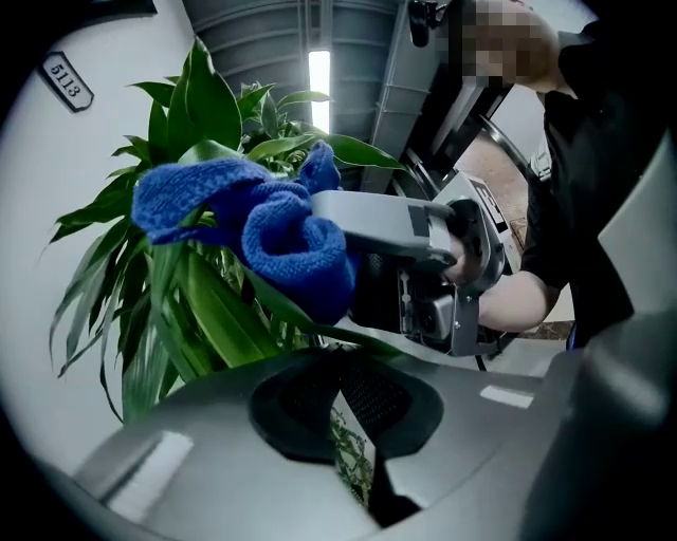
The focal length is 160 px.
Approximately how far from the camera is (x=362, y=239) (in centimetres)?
10.2

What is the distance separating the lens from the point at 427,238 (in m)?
0.103

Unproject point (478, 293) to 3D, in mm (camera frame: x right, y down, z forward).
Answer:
(124, 22, 112)

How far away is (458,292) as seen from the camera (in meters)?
0.112

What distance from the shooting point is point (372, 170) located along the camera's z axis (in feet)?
7.783

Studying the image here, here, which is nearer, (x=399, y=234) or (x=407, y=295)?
(x=399, y=234)

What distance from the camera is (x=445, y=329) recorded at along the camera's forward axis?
0.109 m

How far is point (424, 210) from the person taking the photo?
0.350 ft

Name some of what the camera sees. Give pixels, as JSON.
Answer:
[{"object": "cloth", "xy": [287, 243]}, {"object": "thin leaf", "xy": [317, 322]}]

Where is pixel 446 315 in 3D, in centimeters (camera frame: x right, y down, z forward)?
(8.8, 3.8, 11.1)

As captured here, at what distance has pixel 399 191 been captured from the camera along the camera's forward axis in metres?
2.774

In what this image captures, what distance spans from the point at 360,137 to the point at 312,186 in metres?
2.766

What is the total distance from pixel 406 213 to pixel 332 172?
0.063 meters

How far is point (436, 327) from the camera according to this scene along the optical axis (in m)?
0.113

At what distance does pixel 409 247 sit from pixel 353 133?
2715mm

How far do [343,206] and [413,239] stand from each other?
52 mm
